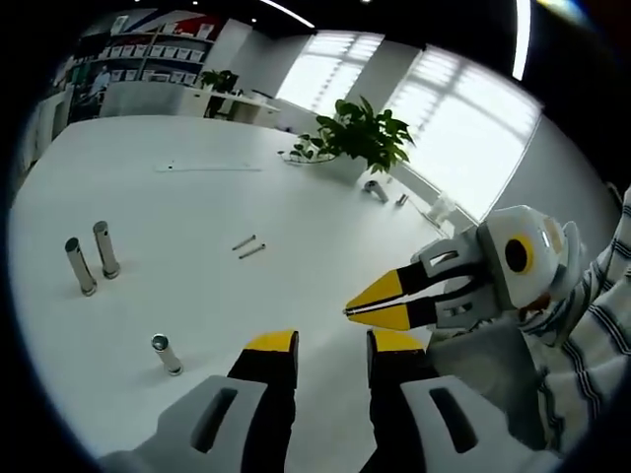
[request] Does the gap between the lens and the spot at pixel <167, 222> exceed 40 centimetres? Write 1 for yes and 0 for no.
[reply] 0
[request] Find the distance between the spot at pixel <482, 215> and the camera. (in centimeters) No need to be exact. Digits only.
[reply] 191
[request] ok so the spot at pixel <357, 177> and the spot at pixel <500, 257>, which one is further away from the camera in this shot
[reply] spot at pixel <357, 177>
[request] Tell me the distance from the viewpoint to the spot at pixel <450, 310>. (in centimeters) No need to be exact. Digits only.
[reply] 14
[request] Okay, how far behind the spot at pixel <280, 329> does the spot at pixel <298, 114> sit? (in centimeters) No need to be exact. Digits only.
[reply] 279
[request] How far are the spot at pixel <500, 257> and the spot at pixel <357, 177> from each other? (in centimeters) No need to be exact. Digits only.
[reply] 80
[request] Now find how far the spot at pixel <280, 329> is from the spot at pixel <482, 215>. (in centimeters) No need to be exact. Digits only.
[reply] 250
